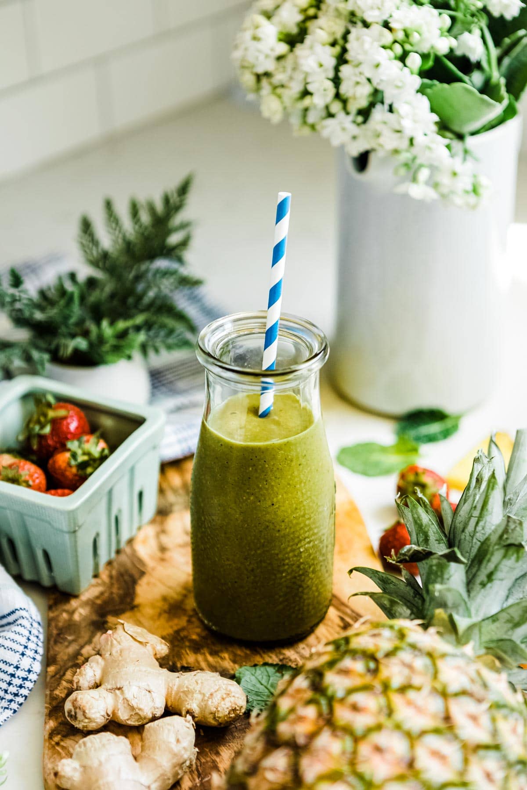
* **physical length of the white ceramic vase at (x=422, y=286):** 15.7 centimetres
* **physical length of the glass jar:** 14.4 centimetres
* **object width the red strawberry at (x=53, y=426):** 2.9 centimetres
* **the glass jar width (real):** 6.1 centimetres
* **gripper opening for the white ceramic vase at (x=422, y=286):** 9.2 centimetres
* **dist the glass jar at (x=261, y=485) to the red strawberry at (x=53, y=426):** 13.6 centimetres
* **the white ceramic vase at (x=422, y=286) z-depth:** 70.5 centimetres
